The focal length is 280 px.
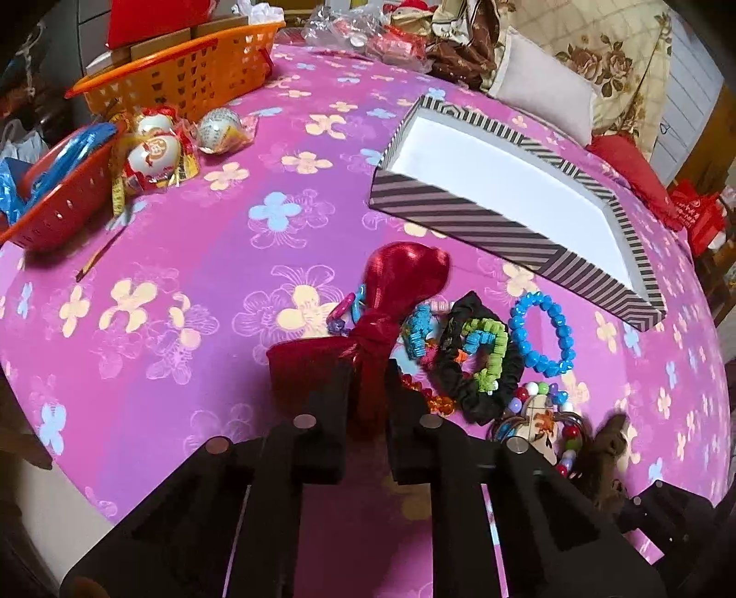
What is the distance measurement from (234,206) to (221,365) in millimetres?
120

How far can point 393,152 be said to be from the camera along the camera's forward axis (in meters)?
0.21

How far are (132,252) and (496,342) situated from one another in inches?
9.61

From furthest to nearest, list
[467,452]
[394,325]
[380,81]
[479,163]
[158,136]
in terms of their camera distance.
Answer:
[380,81] > [479,163] > [158,136] > [394,325] > [467,452]

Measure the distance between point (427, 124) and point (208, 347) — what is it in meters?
0.35

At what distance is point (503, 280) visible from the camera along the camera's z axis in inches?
7.48

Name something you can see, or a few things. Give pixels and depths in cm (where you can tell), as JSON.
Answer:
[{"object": "striped box", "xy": [506, 184], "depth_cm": 26.4}, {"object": "black scrunchie", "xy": [478, 359]}, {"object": "floral beige quilt", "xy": [612, 60]}, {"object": "pink flowered cloth", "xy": [193, 258], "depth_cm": 16.0}, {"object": "red bow", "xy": [391, 294], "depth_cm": 12.8}]

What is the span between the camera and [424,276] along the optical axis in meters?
0.13

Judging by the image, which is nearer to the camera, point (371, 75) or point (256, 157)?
point (256, 157)

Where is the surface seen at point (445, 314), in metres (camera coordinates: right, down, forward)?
(0.049, 0.008, 0.165)

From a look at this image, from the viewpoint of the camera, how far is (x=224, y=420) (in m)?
0.12

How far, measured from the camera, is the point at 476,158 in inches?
11.06

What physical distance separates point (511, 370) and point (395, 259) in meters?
0.09

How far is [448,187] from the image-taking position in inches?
9.27

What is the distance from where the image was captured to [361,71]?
449 mm

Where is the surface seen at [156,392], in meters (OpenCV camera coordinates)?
(-0.110, 0.048, 0.114)

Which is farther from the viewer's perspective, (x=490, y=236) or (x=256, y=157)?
(x=256, y=157)

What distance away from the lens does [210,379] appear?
4.94 inches
